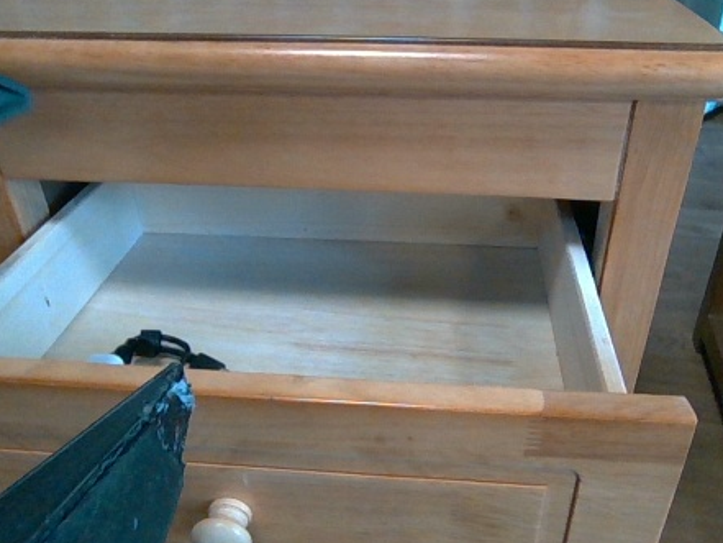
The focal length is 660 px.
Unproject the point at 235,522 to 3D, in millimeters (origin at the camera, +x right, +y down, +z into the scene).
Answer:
(-53, 105, 283)

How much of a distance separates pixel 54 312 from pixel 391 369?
0.228 m

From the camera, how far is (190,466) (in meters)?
0.281

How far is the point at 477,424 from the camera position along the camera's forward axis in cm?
24.7

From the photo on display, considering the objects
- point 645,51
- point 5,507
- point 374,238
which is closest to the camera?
point 5,507

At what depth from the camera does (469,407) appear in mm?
244

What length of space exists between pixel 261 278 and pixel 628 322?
0.871 ft

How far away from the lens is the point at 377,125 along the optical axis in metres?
0.354

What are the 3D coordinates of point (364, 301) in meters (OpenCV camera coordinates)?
(0.003, 0.021, 0.477)

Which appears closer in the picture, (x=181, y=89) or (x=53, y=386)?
(x=53, y=386)

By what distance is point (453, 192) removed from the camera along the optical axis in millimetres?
375

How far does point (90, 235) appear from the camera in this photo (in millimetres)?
480

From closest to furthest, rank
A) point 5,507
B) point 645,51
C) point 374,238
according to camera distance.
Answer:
point 5,507
point 645,51
point 374,238

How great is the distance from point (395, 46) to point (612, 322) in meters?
0.224

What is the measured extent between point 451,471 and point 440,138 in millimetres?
178

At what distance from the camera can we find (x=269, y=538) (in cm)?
30.2

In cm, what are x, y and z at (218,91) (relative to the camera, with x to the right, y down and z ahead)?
(-7.7, -9.8, 35.1)

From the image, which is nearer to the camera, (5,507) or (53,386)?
(5,507)

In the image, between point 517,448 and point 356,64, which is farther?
point 356,64

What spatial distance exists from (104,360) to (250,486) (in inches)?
6.62

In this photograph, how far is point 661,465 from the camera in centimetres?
24.8

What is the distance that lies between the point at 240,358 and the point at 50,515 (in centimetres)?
36.6

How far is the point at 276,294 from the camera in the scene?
487mm
